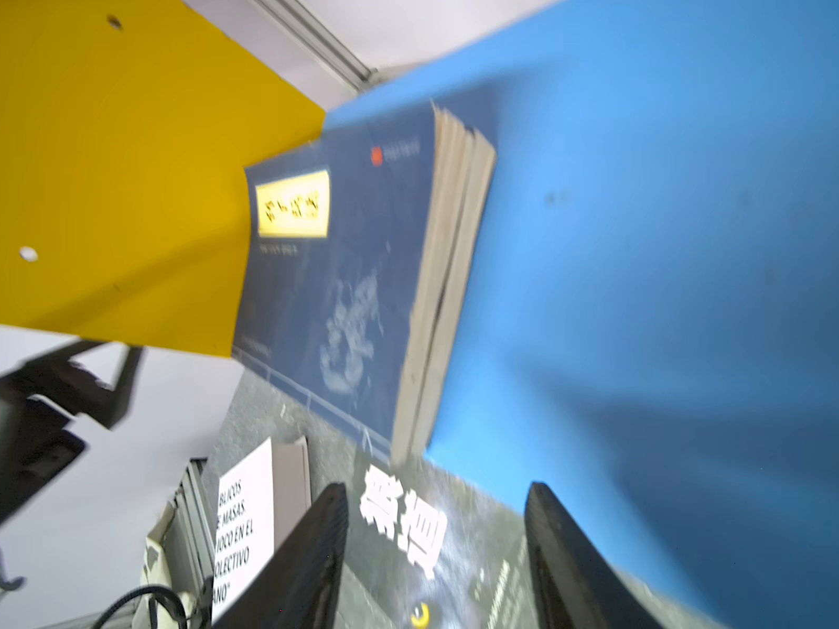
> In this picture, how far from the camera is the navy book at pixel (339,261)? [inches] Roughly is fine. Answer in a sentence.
It's roughly 7 in from the lens.
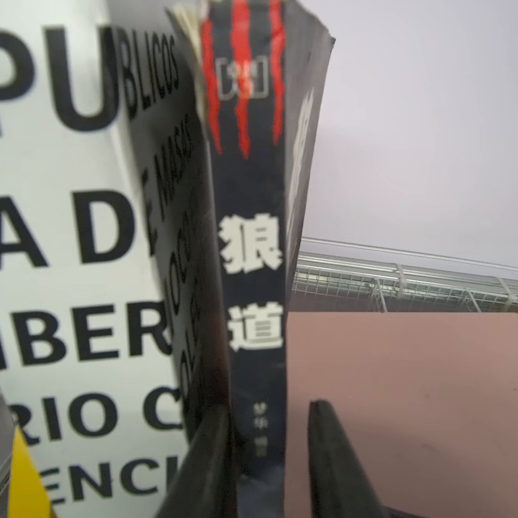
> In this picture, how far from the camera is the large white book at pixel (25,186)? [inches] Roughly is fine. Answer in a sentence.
It's roughly 2 in from the lens.
